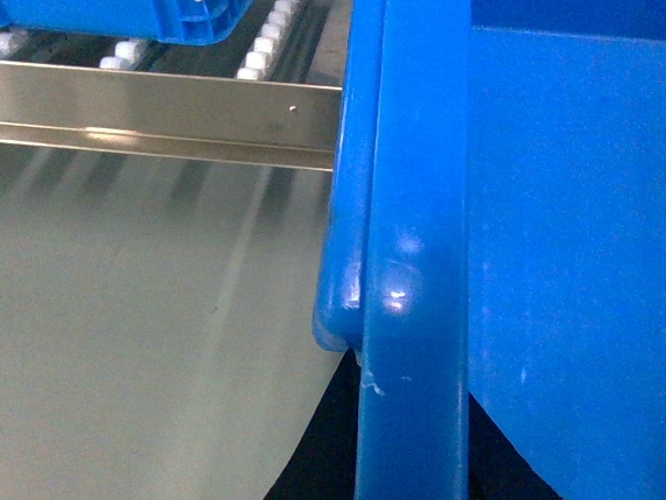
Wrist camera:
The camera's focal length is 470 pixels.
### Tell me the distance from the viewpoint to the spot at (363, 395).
About 64 mm

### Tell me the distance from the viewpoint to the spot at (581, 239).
About 230 mm

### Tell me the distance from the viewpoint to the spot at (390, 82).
About 76 mm

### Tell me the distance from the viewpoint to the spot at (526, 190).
About 237 mm

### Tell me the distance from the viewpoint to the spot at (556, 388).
About 211 mm

